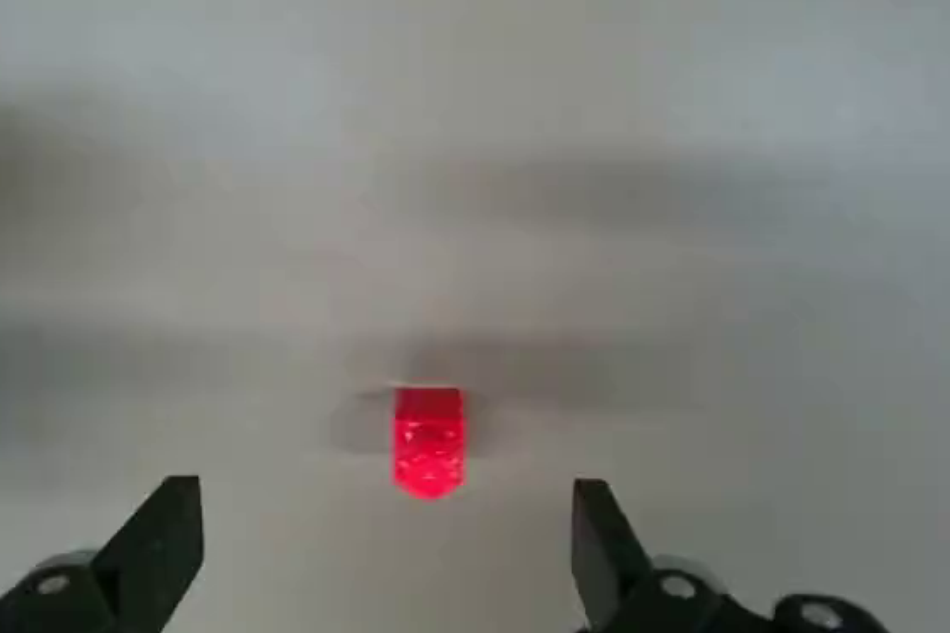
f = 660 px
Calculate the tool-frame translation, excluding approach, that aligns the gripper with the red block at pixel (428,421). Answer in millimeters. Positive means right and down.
7, 27

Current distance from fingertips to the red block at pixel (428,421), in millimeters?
127

